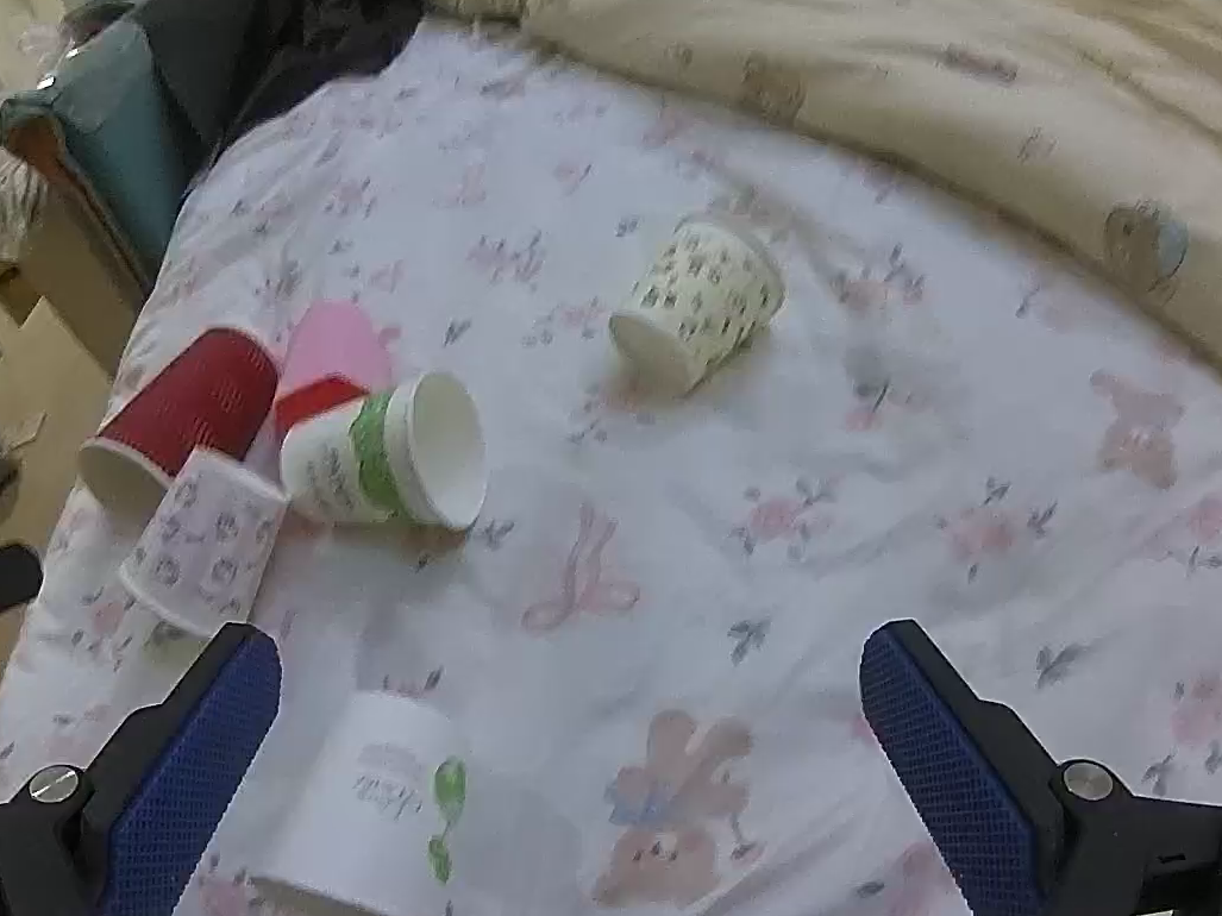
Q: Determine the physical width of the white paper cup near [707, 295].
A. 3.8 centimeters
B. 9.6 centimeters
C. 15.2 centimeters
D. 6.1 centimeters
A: D
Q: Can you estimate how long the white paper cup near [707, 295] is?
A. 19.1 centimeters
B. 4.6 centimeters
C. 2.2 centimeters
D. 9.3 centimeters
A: D
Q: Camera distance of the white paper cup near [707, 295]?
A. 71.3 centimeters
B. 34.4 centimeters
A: B
